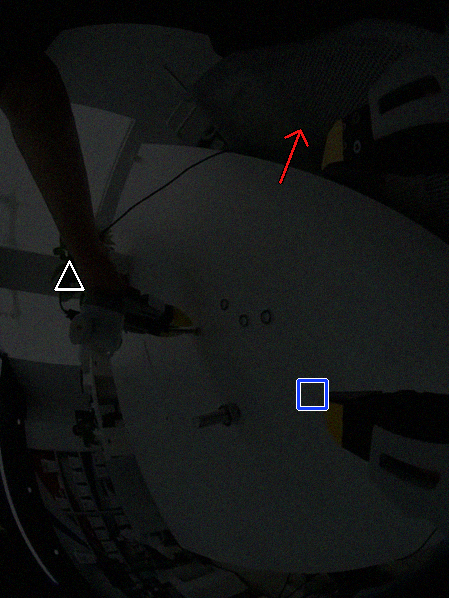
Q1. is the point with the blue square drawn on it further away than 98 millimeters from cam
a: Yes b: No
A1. a

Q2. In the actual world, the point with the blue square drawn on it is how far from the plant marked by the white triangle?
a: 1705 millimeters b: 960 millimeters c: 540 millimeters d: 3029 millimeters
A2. b

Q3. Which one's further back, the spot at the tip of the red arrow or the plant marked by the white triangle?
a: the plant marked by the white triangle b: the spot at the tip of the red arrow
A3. a

